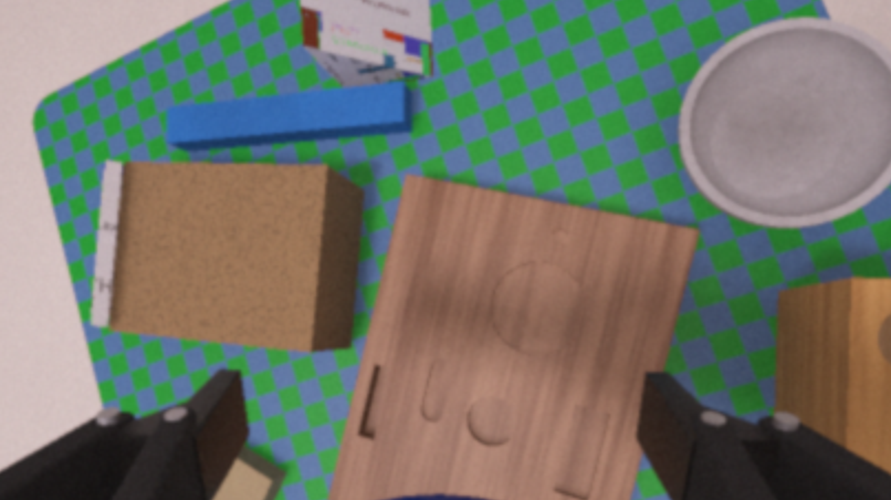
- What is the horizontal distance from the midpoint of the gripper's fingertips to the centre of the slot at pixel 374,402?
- approximately 6cm
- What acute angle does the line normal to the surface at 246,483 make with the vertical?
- approximately 1 deg
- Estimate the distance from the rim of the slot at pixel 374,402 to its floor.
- approximately 1cm
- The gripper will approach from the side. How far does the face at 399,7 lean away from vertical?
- approximately 42 deg
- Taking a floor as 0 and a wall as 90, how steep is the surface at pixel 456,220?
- approximately 0 deg
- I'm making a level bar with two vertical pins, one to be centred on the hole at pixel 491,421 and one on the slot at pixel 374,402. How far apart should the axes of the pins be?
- approximately 6cm
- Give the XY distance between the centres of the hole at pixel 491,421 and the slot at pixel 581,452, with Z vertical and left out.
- approximately 4cm
